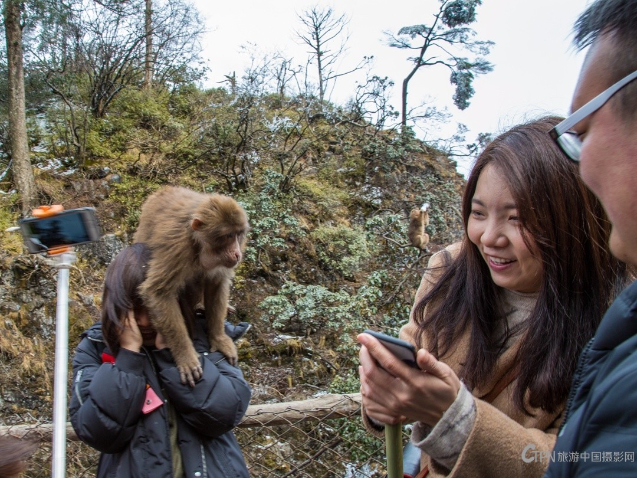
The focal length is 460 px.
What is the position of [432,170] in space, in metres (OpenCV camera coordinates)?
(1.95, -1.16, 7.88)

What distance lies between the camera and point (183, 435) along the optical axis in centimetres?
170

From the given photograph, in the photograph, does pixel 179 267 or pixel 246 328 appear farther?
pixel 179 267

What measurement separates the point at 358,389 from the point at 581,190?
10.6 ft

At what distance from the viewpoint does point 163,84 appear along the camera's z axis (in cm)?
921

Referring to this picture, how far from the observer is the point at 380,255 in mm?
5957

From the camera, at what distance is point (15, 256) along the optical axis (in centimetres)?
569

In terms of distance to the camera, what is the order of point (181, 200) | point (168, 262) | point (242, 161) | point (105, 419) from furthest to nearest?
point (242, 161)
point (181, 200)
point (168, 262)
point (105, 419)

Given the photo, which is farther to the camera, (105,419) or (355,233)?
(355,233)

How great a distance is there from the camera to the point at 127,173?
731 centimetres

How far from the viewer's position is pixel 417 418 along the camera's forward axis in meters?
1.05

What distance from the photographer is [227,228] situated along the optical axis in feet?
9.19

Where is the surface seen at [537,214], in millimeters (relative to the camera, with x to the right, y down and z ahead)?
(586, -66, 1236)

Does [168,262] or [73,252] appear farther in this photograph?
[168,262]

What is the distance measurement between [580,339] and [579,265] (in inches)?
7.7

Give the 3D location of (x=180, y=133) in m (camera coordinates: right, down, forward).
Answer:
(-2.43, -1.87, 8.12)

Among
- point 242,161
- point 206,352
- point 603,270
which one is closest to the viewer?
point 603,270

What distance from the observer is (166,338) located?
203 cm

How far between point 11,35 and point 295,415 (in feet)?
22.7

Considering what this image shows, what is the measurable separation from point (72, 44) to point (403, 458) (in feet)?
28.0

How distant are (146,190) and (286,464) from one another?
4.64 meters

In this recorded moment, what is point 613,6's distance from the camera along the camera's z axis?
0.73 metres

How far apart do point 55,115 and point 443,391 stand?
27.7ft
